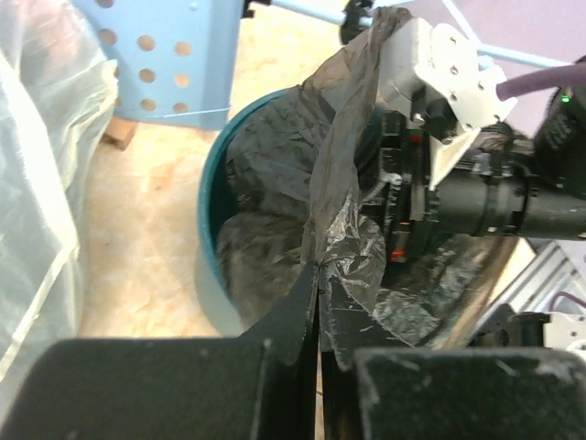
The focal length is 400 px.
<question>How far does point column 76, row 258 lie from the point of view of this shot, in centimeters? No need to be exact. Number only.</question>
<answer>39</answer>
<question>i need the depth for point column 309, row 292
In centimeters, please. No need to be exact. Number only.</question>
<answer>11</answer>
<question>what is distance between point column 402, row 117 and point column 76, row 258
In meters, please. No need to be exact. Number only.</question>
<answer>0.32</answer>
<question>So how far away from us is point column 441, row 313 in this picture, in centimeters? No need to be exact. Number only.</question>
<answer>28</answer>
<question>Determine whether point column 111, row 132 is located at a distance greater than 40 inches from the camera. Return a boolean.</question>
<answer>false</answer>
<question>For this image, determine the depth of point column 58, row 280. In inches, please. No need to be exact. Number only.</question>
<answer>15</answer>
